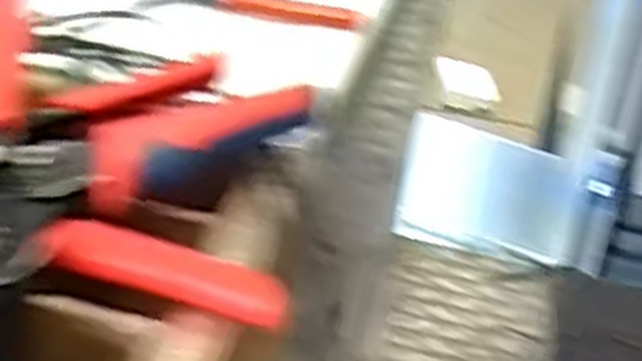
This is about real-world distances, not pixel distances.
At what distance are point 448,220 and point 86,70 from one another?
656mm

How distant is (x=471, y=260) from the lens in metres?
1.049

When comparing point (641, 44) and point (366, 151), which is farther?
point (641, 44)

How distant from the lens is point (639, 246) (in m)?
2.090

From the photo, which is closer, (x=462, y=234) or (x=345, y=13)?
(x=345, y=13)

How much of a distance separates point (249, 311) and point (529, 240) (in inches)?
33.88

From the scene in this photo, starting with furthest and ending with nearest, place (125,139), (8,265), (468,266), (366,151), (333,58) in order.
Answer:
(468,266), (333,58), (366,151), (125,139), (8,265)

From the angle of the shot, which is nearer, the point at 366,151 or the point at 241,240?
the point at 241,240

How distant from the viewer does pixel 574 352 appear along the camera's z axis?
0.963 meters

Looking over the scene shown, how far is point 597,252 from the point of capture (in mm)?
1211

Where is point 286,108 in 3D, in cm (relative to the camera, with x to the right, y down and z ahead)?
(-1.4, -2.9, 43.2)

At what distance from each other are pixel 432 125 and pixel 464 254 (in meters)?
0.131

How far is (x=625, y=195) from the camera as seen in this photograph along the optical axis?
117.6 cm

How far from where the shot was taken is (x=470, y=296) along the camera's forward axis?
39.22 inches

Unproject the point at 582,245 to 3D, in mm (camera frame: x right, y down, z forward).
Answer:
(283, 70, 1196)

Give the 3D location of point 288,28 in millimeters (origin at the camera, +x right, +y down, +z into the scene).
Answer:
(-21, -96, 680)

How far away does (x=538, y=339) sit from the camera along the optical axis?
95.4 cm

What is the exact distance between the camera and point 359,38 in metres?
0.694

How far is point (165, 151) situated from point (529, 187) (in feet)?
2.608

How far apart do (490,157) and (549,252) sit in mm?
157

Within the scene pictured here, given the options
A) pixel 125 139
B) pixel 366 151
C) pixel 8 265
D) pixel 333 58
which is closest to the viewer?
pixel 8 265

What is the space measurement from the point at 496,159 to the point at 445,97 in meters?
1.570

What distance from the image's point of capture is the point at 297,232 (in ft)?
1.351
